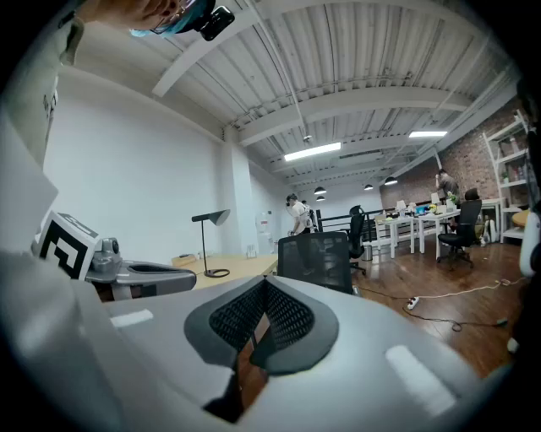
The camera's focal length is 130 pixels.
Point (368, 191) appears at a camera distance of 4.1 m.
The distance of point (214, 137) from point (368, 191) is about 5.2 m.
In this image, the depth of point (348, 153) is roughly 3.1 m.
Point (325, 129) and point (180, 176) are 3.0 m apart.
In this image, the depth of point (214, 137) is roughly 1.8 m.
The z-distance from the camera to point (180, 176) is 1.4 m.
